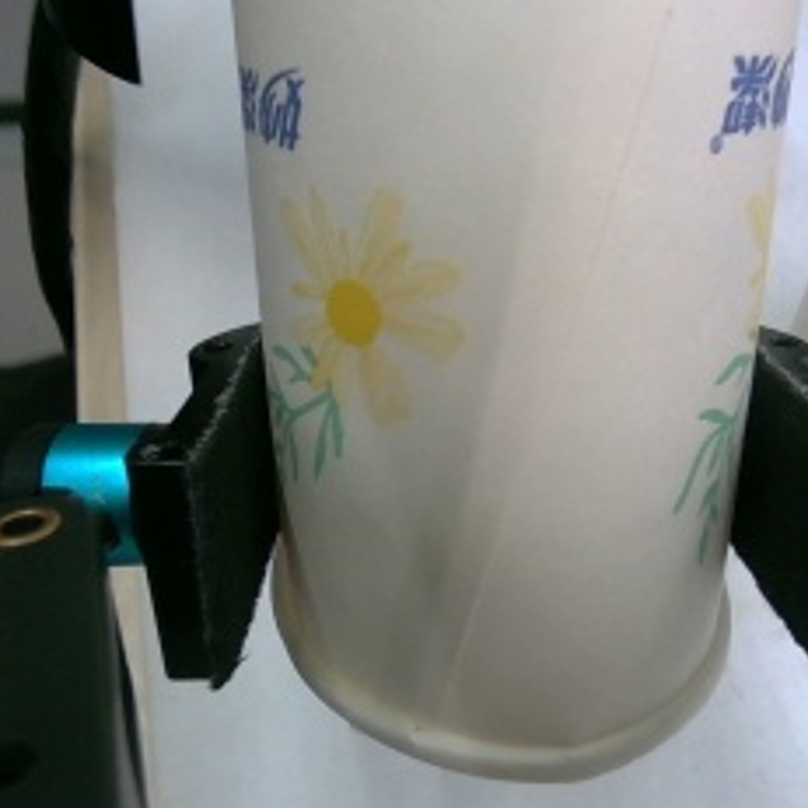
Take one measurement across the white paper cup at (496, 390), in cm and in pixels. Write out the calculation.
Actual span ≈ 5.5 cm
Edges: (267, 390), (750, 390)
Span in pixels = 750 - 267 = 483 px
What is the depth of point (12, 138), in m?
1.43
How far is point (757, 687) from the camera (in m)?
0.19
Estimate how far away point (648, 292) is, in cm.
7.2
